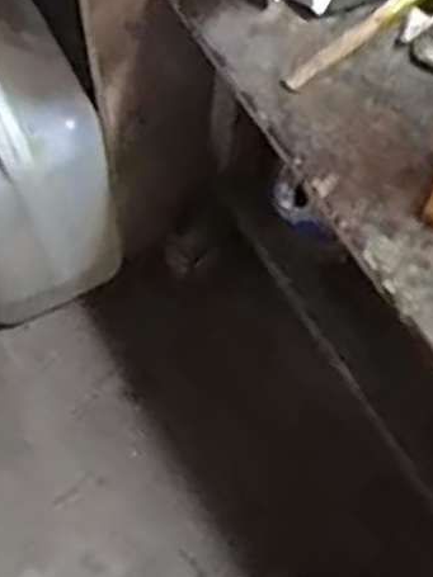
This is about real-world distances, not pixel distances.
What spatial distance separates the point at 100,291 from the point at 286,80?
1.295ft

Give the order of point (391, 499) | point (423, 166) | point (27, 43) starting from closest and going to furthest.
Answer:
point (423, 166) → point (27, 43) → point (391, 499)

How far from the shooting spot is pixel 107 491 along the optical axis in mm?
910

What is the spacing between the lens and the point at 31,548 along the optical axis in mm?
891

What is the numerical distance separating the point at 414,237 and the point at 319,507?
350mm

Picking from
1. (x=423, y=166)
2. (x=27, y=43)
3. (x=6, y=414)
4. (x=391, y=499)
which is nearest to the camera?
(x=423, y=166)

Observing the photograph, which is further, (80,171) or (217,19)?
(80,171)

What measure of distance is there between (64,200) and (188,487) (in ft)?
0.956

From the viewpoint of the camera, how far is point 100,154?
0.794 meters

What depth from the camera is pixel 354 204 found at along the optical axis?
60.2cm

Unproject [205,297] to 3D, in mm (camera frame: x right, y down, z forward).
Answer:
(-11, 8, 949)

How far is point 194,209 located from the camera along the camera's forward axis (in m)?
0.935

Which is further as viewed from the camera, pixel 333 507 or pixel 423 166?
pixel 333 507

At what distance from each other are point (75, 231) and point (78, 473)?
229mm

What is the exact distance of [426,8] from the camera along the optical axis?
0.646m

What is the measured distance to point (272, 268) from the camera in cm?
87.9

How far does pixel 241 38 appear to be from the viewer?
2.109 feet

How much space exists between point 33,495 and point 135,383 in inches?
5.47

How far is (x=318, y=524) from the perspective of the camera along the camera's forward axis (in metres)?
0.861

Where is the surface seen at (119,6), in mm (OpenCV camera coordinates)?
(-67, -196, 679)

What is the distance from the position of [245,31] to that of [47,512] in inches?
19.18

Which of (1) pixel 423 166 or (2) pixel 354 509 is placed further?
(2) pixel 354 509

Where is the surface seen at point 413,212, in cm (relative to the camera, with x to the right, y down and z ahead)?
(12.0, -4.7, 60.1)
